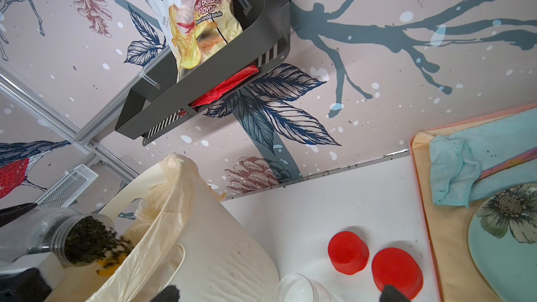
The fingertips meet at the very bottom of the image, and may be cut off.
The left/right gap between the gripper fingers and the bag liner near <161, 219> measures 13 cm left.
Along the gripper's pointing direction, the bag liner near <161, 219> lies ahead of the fingertips by 12 cm.
